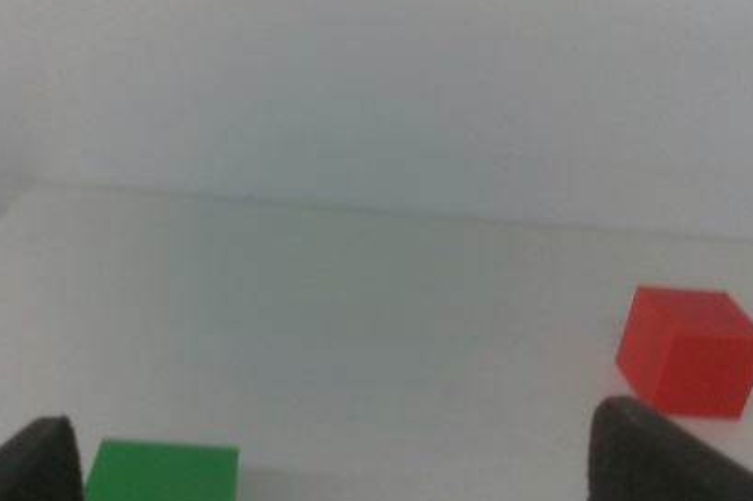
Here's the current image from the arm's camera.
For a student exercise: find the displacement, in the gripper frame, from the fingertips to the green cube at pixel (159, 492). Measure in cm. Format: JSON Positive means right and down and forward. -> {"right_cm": -5.9, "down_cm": 11.3, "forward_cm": 14.0}
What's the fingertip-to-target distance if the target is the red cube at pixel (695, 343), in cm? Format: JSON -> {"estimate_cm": 35.8}
